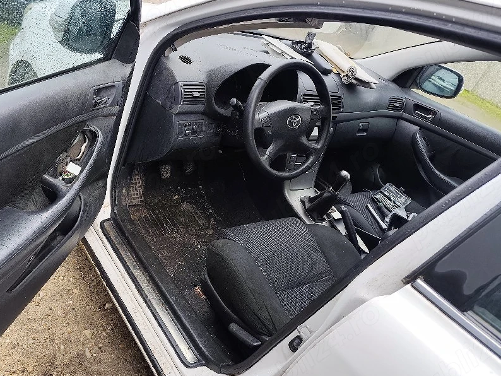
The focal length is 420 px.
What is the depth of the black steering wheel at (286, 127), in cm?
136.2
